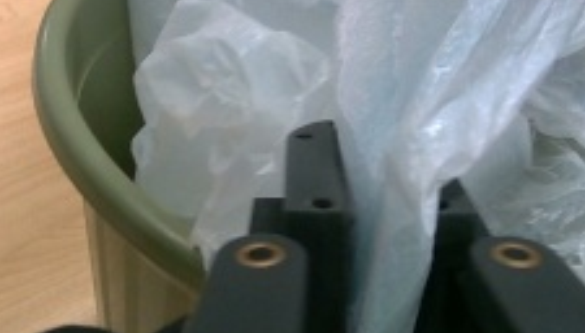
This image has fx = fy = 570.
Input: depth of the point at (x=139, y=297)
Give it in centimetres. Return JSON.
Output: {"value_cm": 19.0}
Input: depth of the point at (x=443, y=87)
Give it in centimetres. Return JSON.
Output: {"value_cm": 9.6}
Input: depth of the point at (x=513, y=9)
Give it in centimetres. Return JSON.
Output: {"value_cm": 10.1}
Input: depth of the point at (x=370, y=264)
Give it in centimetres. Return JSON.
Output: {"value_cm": 8.7}
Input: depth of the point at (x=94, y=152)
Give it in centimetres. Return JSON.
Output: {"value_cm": 15.2}
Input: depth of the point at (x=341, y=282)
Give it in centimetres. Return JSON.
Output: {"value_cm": 8.3}
